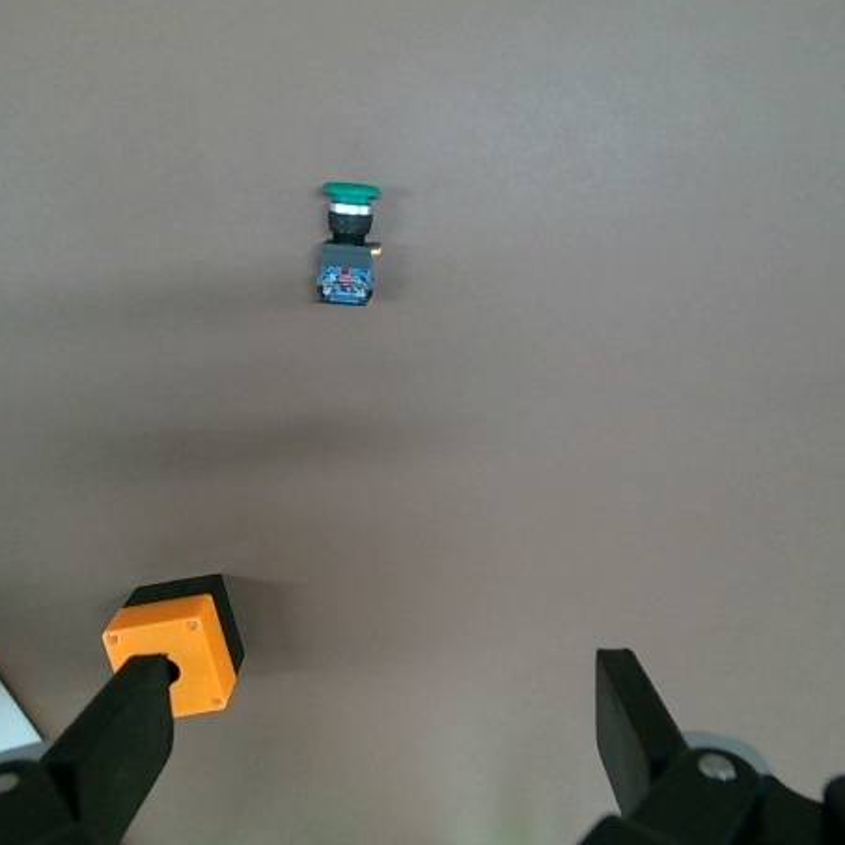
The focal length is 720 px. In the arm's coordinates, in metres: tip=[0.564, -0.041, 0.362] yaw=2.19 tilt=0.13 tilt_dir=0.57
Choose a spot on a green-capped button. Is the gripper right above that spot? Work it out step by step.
Green-capped button: at (346, 243)
Where the gripper would land: (414, 357)
Offset right in the picture ≈ -0.044 m
Offset up in the picture ≈ 0.081 m
Picture right, in the arm's axes = (cos(yaw), sin(yaw)) = (cos(2.19), sin(2.19)) = (-0.580, 0.814)
Picture up, in the arm's axes = (-sin(yaw), cos(yaw)) = (-0.814, -0.580)
Move = offset right × picture right + offset up × picture up = -0.044 × (-0.580, 0.814) + 0.081 × (-0.814, -0.580) = (-0.040, -0.083) m
Target = tip + move = (0.564, -0.041) + (-0.040, -0.083) = (0.524, -0.124) m
Length of the move = √((-0.040)² + (-0.083)²) = 0.092 m
Lined up (within 0.02 m)? 0.092 ≥ 0.02, so no
